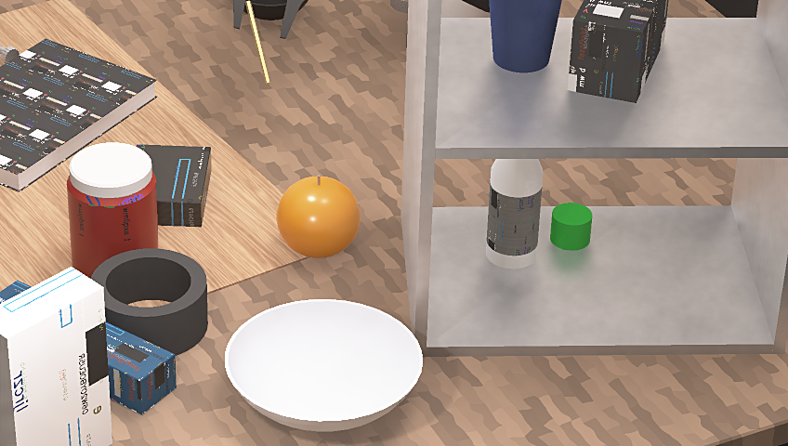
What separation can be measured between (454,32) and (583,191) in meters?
0.27

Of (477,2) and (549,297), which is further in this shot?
(477,2)

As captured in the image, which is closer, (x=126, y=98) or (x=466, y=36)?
(x=466, y=36)

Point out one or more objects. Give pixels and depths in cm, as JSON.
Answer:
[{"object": "bowl", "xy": [323, 363], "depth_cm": 197.5}, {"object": "book", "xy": [59, 108], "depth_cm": 228.1}]

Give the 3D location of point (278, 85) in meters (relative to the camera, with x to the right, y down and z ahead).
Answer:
(-0.123, -0.147, 2.376)

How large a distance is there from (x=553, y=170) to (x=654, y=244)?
16.8 cm

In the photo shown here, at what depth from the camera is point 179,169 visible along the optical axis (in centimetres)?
218.0

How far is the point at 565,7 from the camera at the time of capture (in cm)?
253.3

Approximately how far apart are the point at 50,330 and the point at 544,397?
448 mm

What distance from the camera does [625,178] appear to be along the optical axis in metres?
2.24

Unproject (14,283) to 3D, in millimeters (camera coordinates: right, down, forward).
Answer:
(-340, 54, 2001)

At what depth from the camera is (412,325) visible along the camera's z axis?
6.609ft

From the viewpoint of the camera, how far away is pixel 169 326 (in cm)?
196.2

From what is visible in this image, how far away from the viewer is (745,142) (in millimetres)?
1891

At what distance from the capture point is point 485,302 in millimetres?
2046

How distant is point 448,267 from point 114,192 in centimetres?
32.1

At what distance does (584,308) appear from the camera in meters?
2.04
